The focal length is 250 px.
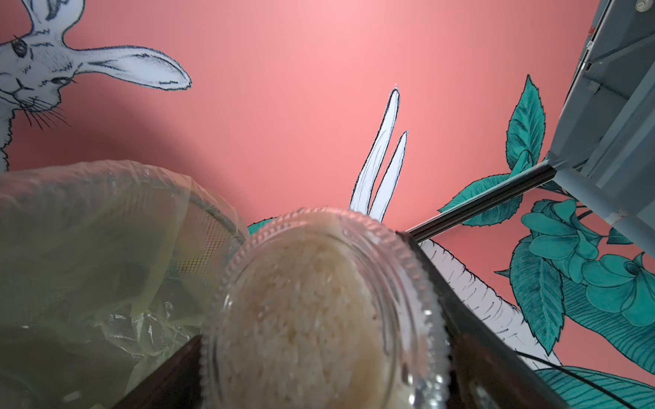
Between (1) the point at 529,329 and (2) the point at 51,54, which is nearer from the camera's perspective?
(2) the point at 51,54

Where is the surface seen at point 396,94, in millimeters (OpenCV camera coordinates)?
(121, -181, 438)

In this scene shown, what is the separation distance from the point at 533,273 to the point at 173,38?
2.720ft

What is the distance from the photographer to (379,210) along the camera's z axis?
0.645 metres

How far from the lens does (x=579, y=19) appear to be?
450 mm

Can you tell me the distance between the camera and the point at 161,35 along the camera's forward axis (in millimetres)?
287

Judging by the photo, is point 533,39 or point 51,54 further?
point 533,39

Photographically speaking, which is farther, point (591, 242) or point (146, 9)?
point (591, 242)

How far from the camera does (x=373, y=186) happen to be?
0.582 m

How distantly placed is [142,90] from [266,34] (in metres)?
0.168

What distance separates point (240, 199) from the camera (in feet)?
1.575

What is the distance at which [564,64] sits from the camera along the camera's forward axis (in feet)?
1.659

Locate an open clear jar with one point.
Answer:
[423,296]

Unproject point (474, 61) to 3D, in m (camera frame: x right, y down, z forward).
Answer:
(0.261, -0.239, 0.443)

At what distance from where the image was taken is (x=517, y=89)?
1.687 feet

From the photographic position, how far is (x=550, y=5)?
16.48 inches

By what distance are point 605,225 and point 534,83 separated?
0.397m

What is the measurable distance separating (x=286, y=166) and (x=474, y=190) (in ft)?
1.806
